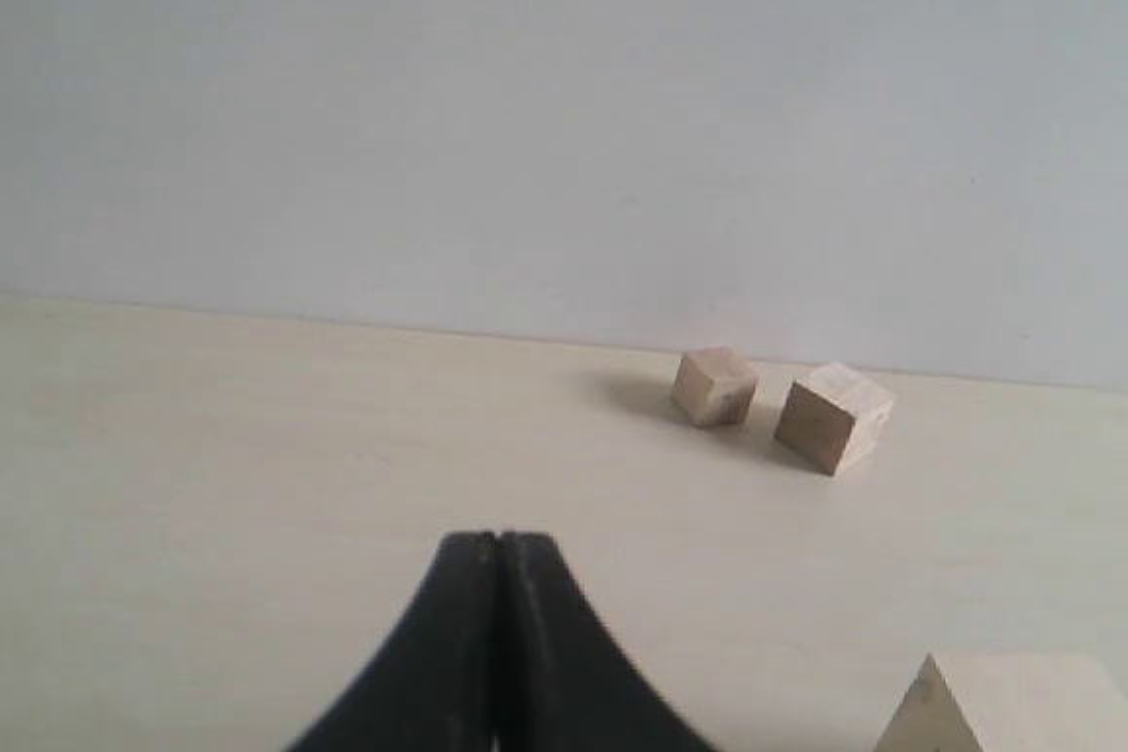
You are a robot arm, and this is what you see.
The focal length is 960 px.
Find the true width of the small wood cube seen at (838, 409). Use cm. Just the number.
6.7
